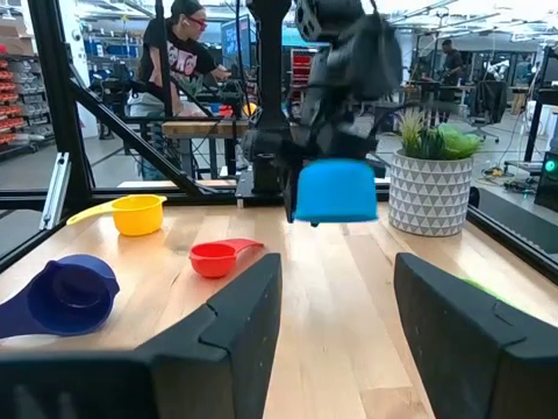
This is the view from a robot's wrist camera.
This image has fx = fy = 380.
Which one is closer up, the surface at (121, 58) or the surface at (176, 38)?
The surface at (176, 38)
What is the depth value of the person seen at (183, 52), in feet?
7.0 feet
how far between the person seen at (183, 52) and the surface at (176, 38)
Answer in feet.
0.3 feet
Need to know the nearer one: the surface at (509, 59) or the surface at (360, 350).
The surface at (360, 350)
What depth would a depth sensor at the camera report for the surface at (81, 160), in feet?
2.4 feet
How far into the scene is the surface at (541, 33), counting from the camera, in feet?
13.1 feet
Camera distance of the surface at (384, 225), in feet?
2.1 feet
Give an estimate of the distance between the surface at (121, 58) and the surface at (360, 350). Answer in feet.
19.2 feet
